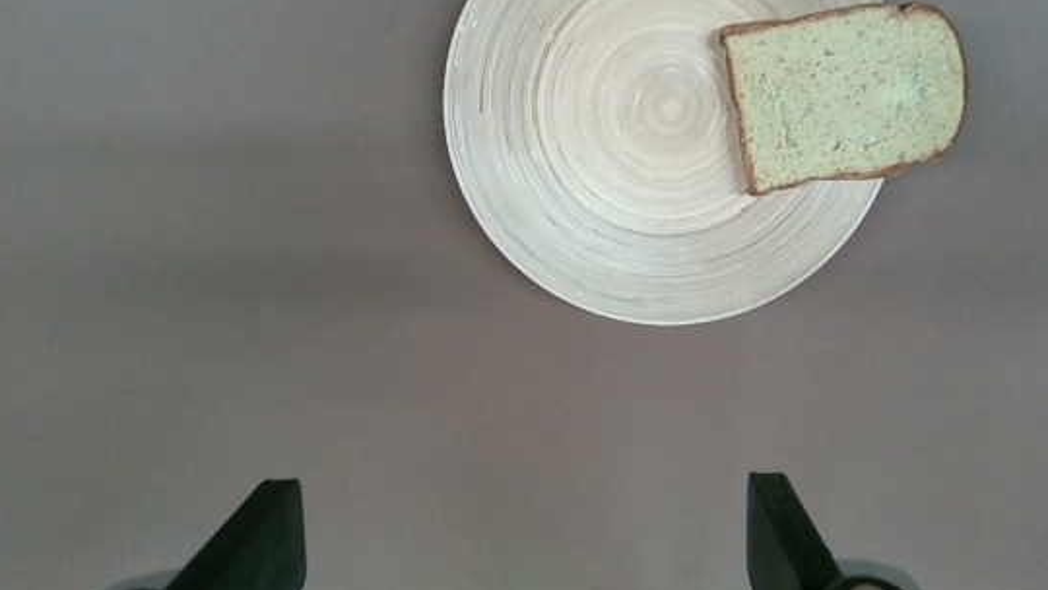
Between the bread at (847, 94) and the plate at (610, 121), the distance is 15.7 cm.
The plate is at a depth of 52.5 cm.
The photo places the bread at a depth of 48.0 cm.
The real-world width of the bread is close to 14.1 cm.
